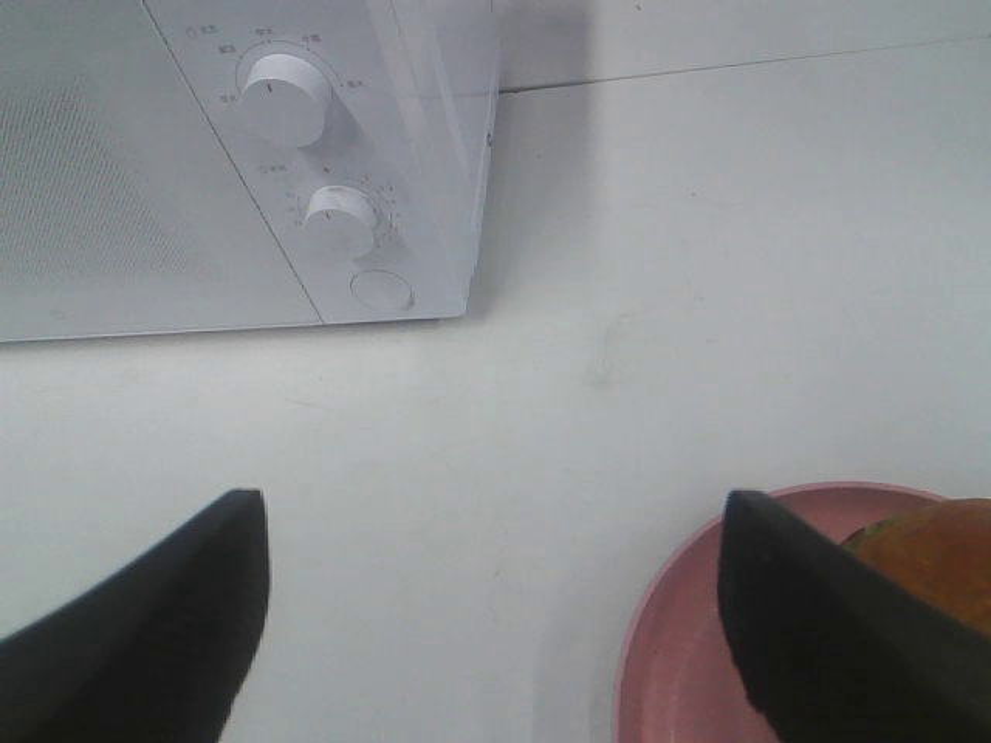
What's the distance from the claw tips to the pink plate at (675, 649) in metres? Leave out the unit.
0.261
For a straight-on approach to the burger at (929, 558), what lateral and vertical repositioning does the gripper need first in metres? Leave out the unit. Positive means right and up.
(+0.149, -0.090)
Ignoring left-right and up-down, how far ahead of the fingers along the approach axis is the burger at (929, 558) in metres? Leave out the unit.
0.116
